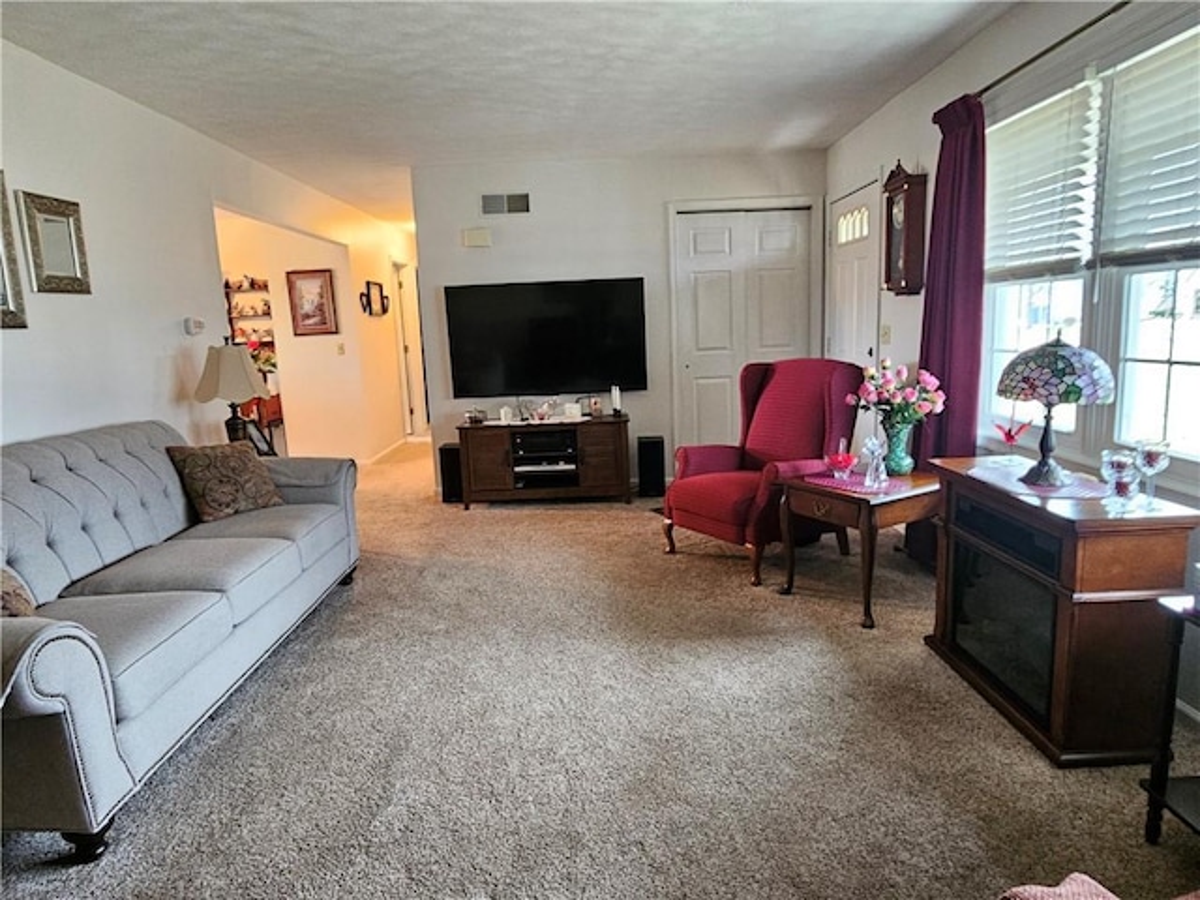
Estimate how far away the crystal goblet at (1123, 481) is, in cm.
203.3
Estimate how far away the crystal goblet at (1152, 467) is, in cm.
197.7
